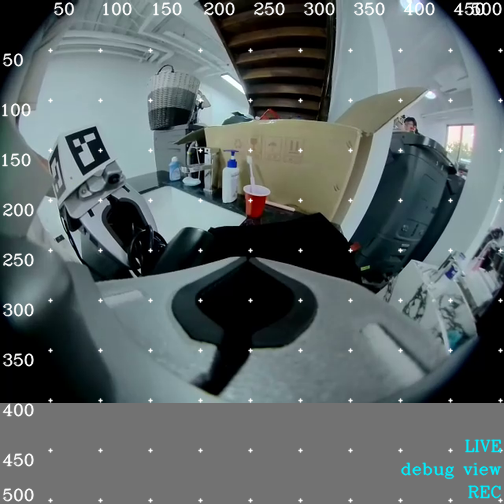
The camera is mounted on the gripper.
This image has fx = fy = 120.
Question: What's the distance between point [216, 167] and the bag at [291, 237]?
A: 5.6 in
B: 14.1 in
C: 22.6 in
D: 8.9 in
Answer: B

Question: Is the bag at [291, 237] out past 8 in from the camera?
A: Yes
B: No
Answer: A

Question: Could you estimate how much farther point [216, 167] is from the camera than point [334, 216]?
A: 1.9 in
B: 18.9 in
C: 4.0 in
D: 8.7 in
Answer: C

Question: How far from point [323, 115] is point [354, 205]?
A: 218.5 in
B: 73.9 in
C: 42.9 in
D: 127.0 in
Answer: B

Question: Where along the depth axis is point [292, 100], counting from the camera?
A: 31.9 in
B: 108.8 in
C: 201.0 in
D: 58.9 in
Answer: D

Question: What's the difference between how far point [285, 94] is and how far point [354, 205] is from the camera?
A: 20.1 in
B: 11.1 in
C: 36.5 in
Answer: C

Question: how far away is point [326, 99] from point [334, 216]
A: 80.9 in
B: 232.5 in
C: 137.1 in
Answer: A

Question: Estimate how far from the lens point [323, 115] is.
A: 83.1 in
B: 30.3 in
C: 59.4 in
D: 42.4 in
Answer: C

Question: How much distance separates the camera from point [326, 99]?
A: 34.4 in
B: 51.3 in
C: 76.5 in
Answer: B

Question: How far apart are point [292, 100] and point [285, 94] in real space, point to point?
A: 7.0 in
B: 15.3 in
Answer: A

